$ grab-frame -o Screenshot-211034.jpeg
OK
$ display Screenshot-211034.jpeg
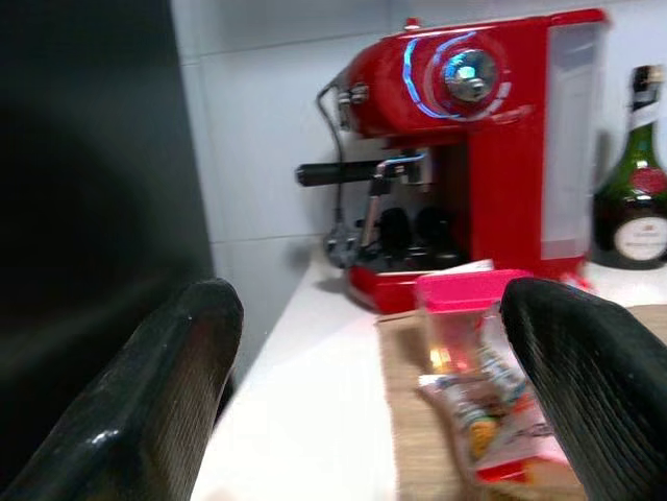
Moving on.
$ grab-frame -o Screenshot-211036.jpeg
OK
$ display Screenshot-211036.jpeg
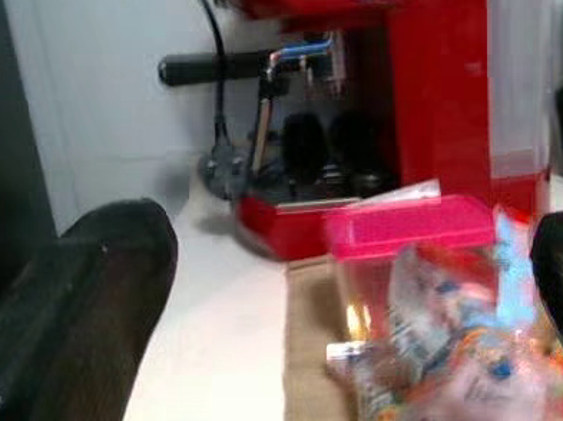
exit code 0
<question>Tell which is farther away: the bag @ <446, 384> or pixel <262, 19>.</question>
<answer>pixel <262, 19></answer>
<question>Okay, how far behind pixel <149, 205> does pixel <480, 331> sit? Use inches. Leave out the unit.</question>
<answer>3.7</answer>
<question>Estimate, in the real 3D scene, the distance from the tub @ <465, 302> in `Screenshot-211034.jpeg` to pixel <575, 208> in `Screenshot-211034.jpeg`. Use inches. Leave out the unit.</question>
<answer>8.1</answer>
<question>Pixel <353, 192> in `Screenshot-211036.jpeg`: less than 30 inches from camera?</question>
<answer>Yes</answer>
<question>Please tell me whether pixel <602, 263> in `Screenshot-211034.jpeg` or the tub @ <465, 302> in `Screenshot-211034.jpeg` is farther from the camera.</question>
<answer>pixel <602, 263> in `Screenshot-211034.jpeg`</answer>
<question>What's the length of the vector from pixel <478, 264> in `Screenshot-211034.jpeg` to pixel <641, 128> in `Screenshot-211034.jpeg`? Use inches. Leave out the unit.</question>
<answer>11.1</answer>
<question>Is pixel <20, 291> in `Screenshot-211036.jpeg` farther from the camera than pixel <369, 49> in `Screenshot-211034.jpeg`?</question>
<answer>No</answer>
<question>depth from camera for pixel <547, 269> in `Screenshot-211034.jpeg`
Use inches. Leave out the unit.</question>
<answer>16.4</answer>
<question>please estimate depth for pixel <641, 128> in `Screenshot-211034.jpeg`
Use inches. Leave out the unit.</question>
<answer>19.4</answer>
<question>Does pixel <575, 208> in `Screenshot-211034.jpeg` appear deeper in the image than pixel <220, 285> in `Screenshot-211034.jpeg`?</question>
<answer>Yes</answer>
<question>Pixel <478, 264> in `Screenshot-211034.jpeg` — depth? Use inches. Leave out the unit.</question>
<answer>16.4</answer>
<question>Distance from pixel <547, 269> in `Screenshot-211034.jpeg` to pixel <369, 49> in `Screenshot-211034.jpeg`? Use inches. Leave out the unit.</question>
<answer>11.1</answer>
